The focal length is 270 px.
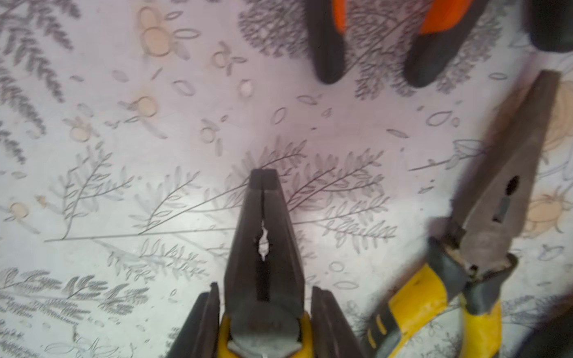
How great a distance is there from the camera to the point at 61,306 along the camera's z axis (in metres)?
0.148

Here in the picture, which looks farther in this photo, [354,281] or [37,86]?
[354,281]

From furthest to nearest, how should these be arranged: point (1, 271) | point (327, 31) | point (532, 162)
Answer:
point (1, 271), point (532, 162), point (327, 31)

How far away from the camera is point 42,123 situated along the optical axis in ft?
0.342

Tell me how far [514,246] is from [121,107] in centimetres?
17.9

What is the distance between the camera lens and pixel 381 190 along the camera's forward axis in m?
0.122

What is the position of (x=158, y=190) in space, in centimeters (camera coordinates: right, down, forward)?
(-5.8, 0.5, 12.0)

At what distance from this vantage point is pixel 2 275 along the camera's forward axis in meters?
0.137

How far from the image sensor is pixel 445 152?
0.380 ft

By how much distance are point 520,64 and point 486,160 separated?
3.3cm

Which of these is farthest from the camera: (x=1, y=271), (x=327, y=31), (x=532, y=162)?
(x=1, y=271)

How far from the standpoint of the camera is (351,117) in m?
0.108

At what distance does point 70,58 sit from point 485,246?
0.569ft

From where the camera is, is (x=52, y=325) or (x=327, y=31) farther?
(x=52, y=325)

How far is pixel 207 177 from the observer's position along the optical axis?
0.119 m

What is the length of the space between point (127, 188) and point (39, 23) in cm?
6.7

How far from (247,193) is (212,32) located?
5.5 cm

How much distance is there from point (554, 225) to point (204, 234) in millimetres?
155

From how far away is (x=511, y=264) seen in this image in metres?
0.123

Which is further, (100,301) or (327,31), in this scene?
(100,301)

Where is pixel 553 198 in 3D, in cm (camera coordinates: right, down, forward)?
(11.0, 0.7, 12.6)

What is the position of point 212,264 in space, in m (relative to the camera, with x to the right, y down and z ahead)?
(-0.038, 0.040, 0.140)

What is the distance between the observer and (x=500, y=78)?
0.341 feet
